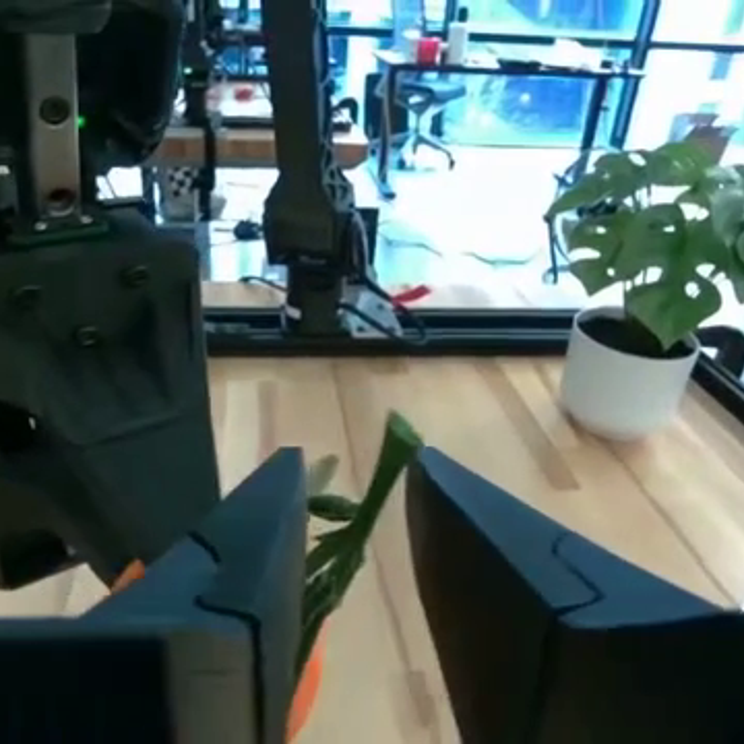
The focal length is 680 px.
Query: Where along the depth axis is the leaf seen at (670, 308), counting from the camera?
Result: Maybe 43.9 cm.
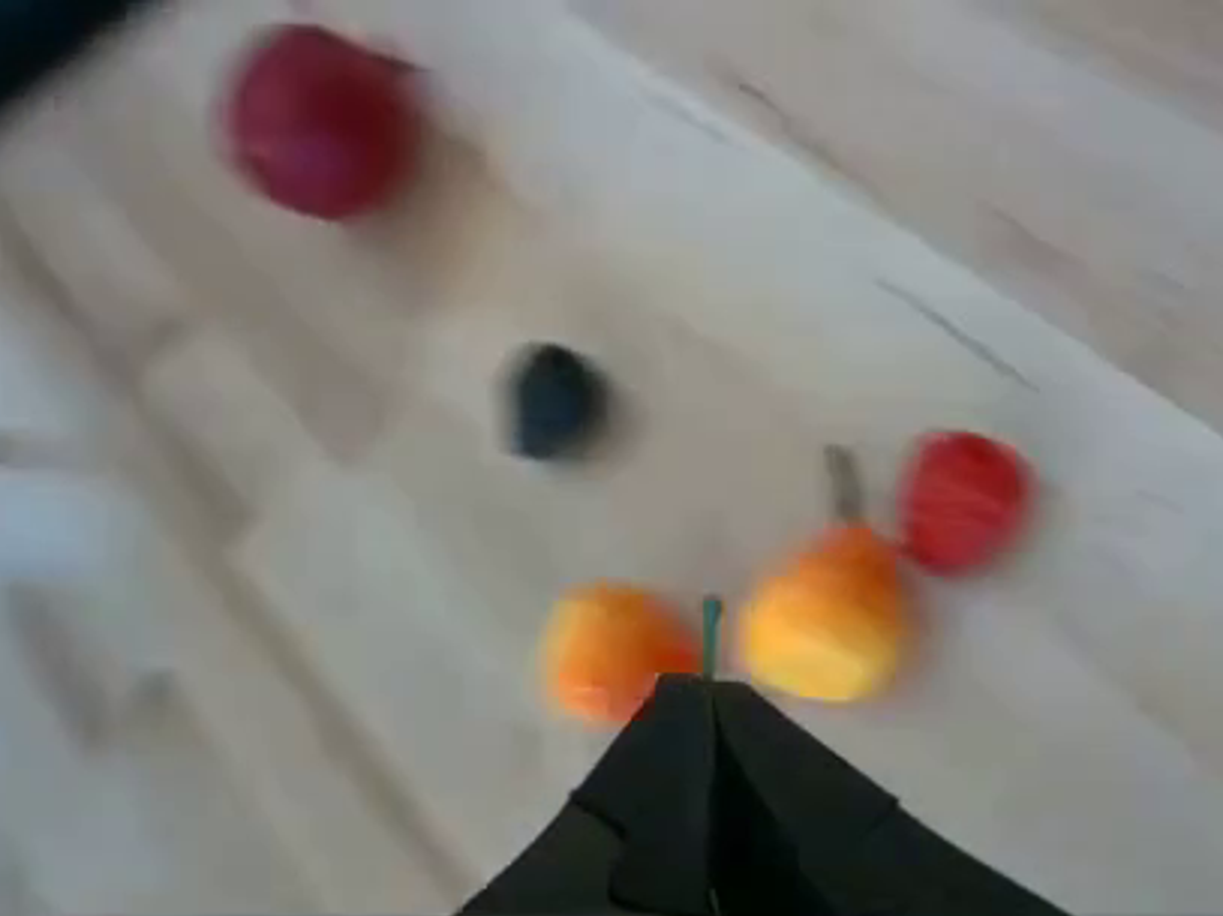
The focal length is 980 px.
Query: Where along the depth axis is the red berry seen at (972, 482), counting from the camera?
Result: Maybe 17.2 cm.
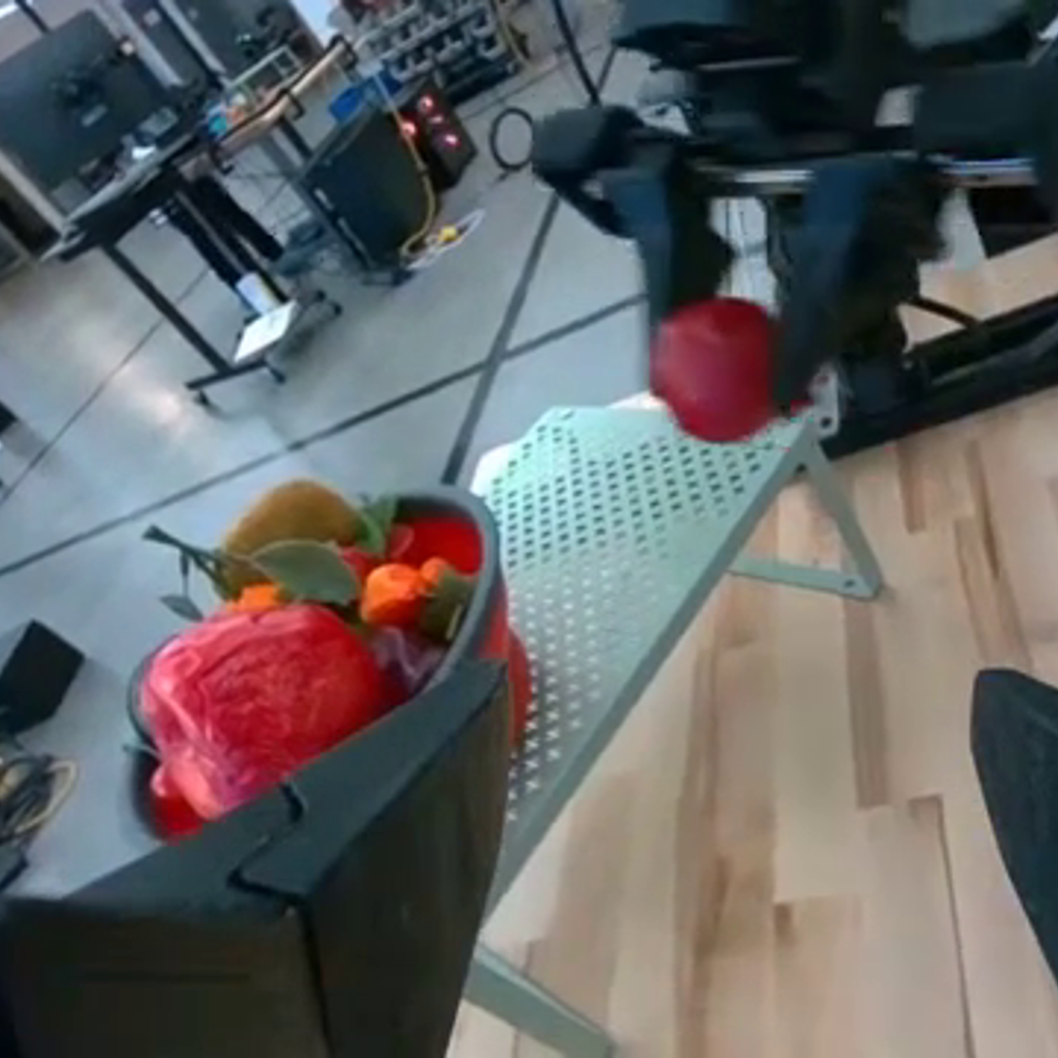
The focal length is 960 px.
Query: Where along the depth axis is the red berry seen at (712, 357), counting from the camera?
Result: Maybe 30.1 cm.
